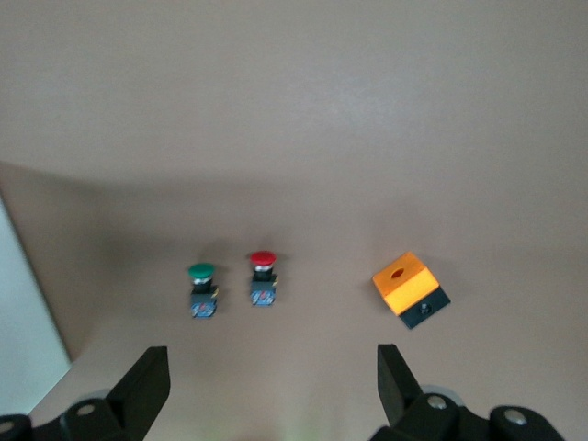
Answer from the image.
If the image is split into two equal columns numbered 0 and 1 from the right, which holds the orange block at <405, 280>, column 1 or column 0?
column 0
With the camera turned upside down around its lens axis, which side of the orange block at <405, 280> would the red button at <262, 257> be on, right or left?
right
